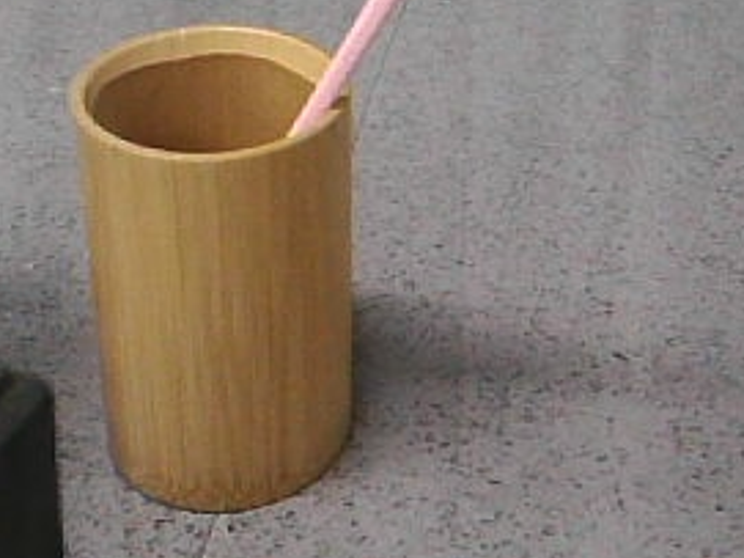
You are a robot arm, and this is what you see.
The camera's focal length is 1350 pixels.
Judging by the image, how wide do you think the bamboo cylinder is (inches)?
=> 3.0
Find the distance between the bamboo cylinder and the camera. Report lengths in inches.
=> 14.6
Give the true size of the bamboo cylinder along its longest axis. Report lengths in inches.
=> 5.9
